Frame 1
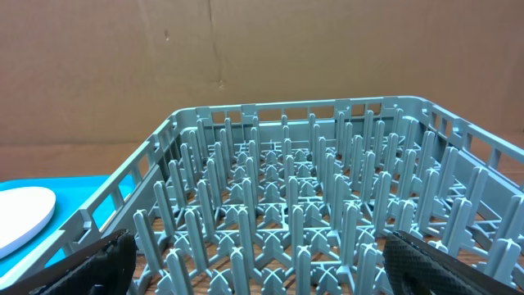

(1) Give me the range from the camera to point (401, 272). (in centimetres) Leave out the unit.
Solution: 8.4
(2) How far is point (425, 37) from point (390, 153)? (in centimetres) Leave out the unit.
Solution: 26.5
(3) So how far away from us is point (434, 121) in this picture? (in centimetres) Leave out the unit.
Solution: 45.9
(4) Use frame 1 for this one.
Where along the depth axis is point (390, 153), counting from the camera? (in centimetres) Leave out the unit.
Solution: 44.1
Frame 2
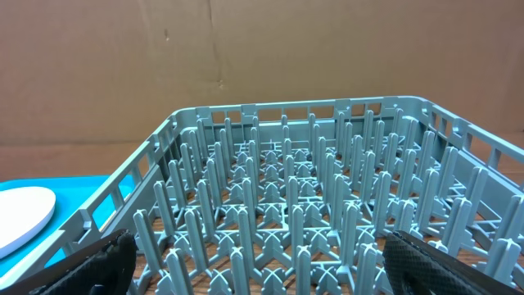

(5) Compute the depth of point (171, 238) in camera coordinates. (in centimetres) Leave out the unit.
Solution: 33.4
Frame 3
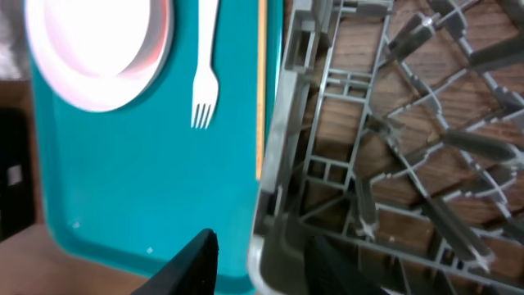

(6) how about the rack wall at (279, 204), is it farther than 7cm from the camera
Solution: yep
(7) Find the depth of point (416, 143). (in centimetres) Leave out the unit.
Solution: 20.7
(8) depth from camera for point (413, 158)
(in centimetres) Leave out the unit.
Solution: 20.8
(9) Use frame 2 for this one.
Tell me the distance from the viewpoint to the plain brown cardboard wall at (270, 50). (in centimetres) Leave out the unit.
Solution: 55.4
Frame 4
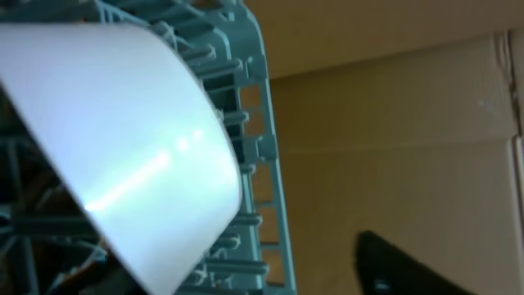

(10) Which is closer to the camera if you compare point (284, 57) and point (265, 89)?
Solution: point (265, 89)
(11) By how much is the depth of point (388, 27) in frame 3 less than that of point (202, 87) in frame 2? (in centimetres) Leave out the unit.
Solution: 40.0
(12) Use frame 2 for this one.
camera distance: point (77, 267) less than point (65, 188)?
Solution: yep
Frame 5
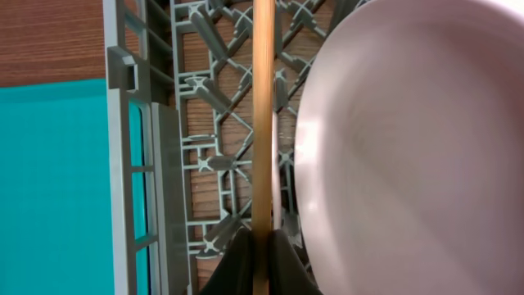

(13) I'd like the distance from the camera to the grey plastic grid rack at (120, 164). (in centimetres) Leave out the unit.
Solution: 17.0
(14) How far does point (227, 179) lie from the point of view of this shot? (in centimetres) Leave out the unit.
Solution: 25.4
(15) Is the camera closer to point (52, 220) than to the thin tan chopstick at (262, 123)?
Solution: nope
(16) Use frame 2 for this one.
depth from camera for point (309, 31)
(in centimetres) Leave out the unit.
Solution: 53.2
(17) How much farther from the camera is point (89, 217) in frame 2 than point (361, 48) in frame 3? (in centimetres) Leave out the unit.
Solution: 5.8
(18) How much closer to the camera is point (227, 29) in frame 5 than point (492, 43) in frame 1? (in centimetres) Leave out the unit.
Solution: 24.3
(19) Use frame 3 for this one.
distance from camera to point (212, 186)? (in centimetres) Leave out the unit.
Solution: 27.5
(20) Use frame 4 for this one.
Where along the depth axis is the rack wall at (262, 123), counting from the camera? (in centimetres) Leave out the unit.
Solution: 33.8
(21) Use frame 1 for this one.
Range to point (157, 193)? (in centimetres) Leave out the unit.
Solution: 31.7
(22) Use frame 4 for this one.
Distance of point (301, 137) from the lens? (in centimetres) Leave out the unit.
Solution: 59.9
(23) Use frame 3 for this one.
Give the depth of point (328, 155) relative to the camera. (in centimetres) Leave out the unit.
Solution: 22.6
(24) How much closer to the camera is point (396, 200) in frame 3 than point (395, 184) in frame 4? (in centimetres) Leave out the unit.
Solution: 31.0
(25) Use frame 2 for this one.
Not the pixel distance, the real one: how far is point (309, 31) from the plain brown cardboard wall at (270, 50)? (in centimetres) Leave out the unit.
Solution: 8.7
